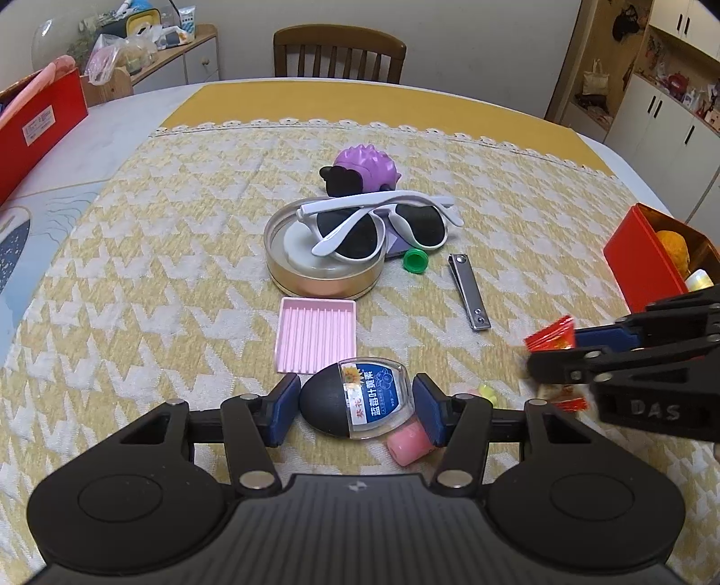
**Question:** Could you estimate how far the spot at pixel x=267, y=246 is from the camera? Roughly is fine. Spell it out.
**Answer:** Eight inches

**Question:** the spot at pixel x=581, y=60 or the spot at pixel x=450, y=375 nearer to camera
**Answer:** The spot at pixel x=450, y=375

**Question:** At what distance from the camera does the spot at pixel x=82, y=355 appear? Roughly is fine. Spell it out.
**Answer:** Six inches

